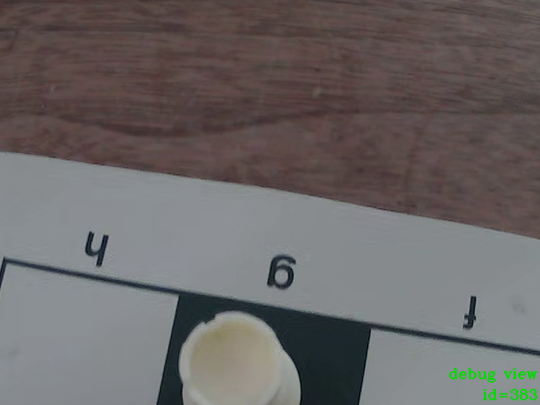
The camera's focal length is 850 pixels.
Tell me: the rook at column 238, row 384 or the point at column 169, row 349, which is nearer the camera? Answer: It looks like the rook at column 238, row 384 is nearer.
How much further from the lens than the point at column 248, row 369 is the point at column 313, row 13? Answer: Something like 5.7 cm.
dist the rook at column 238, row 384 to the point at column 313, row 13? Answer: ~9.2 cm
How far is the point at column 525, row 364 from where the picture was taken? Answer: It's about 15.5 cm away.
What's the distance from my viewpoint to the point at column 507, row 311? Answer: The depth is 15.9 cm.
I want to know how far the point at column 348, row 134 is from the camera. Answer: Depth: 17.4 cm.
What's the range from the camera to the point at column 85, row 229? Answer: 16.8 cm from the camera.
